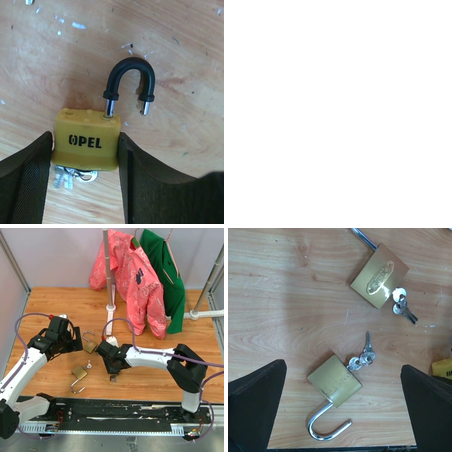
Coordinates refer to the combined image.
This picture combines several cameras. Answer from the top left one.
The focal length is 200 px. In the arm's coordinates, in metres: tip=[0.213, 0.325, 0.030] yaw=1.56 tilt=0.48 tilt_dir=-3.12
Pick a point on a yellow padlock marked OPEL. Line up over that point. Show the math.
Yellow padlock marked OPEL: at (86, 142)
Going straight down, the gripper lands at: (86, 137)
Gap right in the picture ≈ 0.001 m
Gap up in the picture ≈ 0.005 m, ignoring height (the point only appears below the landing spot because of the viewpoint)
Picture right, in the arm's axes = (cos(yaw), sin(yaw)) = (cos(1.56), sin(1.56)) = (0.011, 1.000)
Picture up, in the arm's axes = (-sin(yaw), cos(yaw)) = (-1.000, 0.011)
Move = gap right · picture right + gap up · picture up = 0.001 · (0.011, 1.000) + 0.005 · (-1.000, 0.011) = (-0.005, 0.001) m
Target = tip + move = (0.213, 0.325) + (-0.005, 0.001) = (0.208, 0.326) m
Length of the move = √((-0.005)² + 0.001²) = 0.005 m
Already lined up (within 0.02 m)? 0.005 < 0.02, so yes
